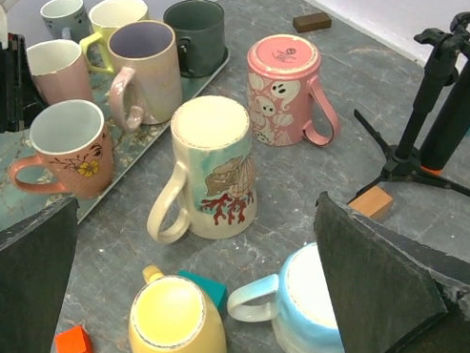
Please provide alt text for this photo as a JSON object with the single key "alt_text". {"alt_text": "Several colourful mugs, some on a tray, with small blocks and a black stand nearby, seen between two dark gripper fingers."}
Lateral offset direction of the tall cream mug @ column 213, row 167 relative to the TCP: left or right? Right.
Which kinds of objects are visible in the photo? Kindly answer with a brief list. Mugs, small blocks, a tray, a black stand, gripper fingers
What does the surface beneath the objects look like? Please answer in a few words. A grey, mottled flat surface
